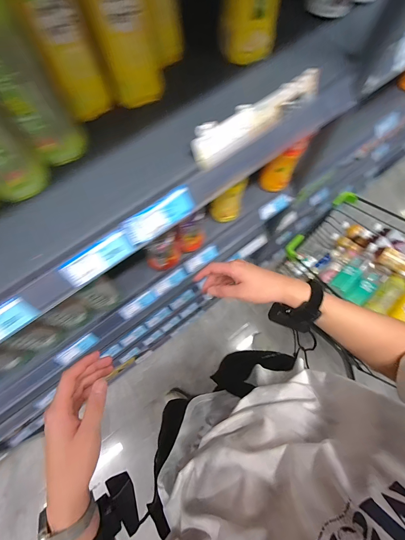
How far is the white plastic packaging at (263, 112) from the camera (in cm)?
34.9
